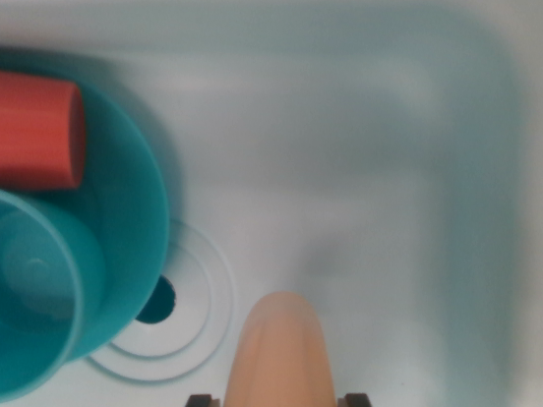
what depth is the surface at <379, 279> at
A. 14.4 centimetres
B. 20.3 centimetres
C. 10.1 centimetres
B.

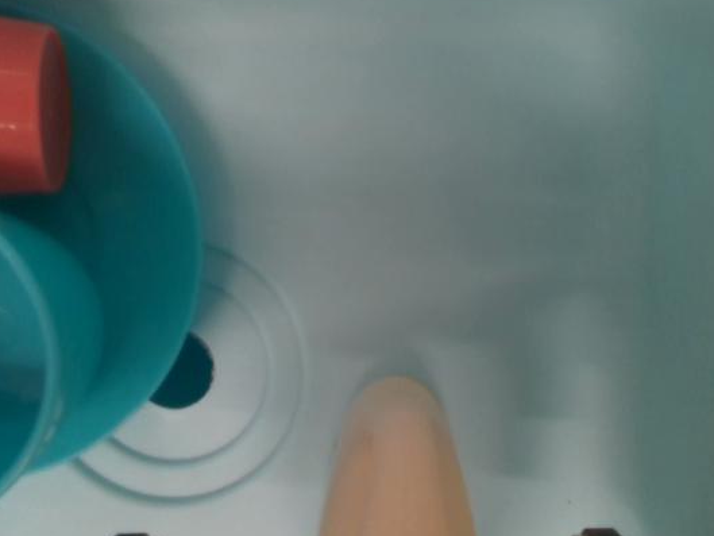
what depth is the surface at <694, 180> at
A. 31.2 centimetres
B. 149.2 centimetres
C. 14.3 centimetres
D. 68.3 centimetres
C.

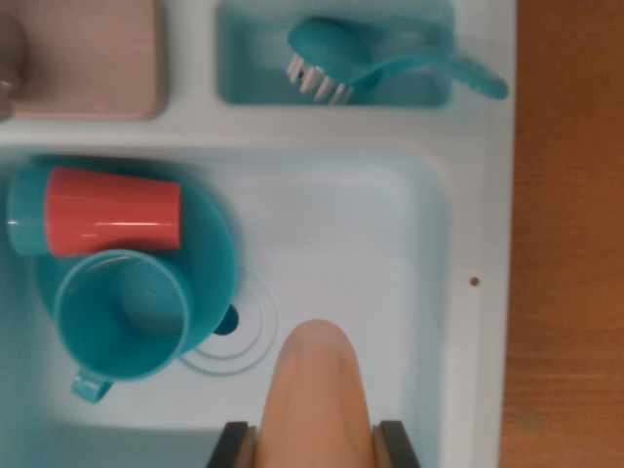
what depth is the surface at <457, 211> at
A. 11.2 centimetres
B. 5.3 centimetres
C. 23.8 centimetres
C.

